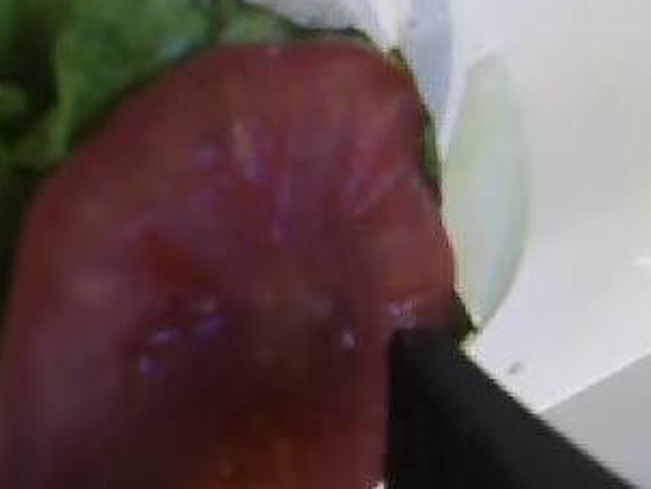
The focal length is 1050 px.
Between the spot at (591, 9) and the tomato slice at pixel (210, 343), the nearer to the camera turns out to be the tomato slice at pixel (210, 343).
The spot at (580, 72) lies at roughly 18.4 cm from the camera.
Checking the spot at (9, 457) against the spot at (458, 175), the farther from the camera turns out to be the spot at (458, 175).
The distance from the camera to the spot at (589, 225) comes out to 20.5 cm.
